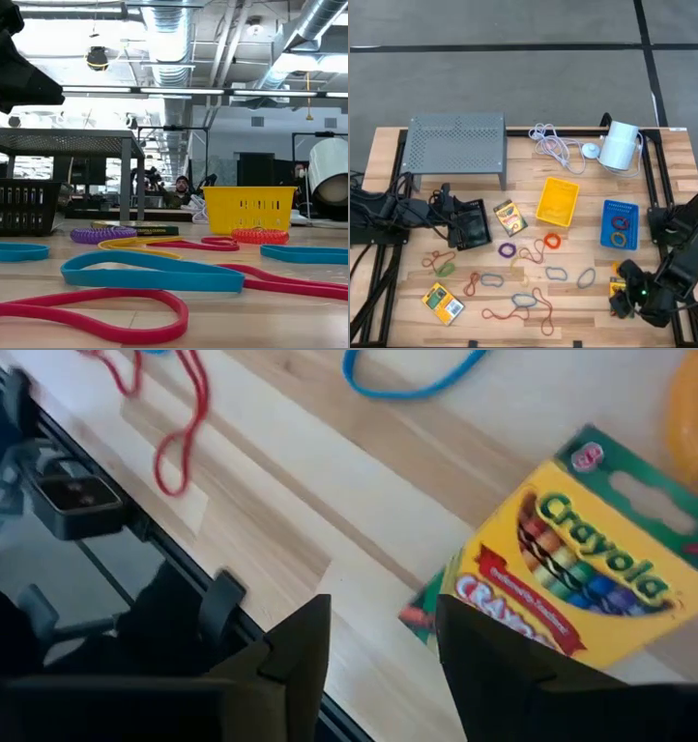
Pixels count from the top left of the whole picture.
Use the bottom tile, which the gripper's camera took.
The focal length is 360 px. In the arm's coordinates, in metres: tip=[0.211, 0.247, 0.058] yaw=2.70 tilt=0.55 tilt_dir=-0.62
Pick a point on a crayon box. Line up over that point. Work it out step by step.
Crayon box: at (567, 572)
Going straight down, the gripper lands at: (447, 555)
Error right in the picture ≈ 0.048 m
Error up in the picture ≈ 0.003 m
Picture right, in the arm's axes = (cos(yaw), sin(yaw)) = (cos(2.70), sin(2.70)) = (-0.904, 0.427)
Picture up, in the arm's axes = (-sin(yaw), cos(yaw)) = (-0.427, -0.904)
Move = error right × picture right + error up × picture up = 0.048 × (-0.904, 0.427) + 0.003 × (-0.427, -0.904) = (-0.045, 0.018) m
Target = tip + move = (0.211, 0.247) + (-0.045, 0.018) = (0.166, 0.265) m
Length of the move = √((-0.045)² + 0.018²) = 0.048 m
Lined up before the move (within 0.02 m)? 0.048 ≥ 0.02, so no
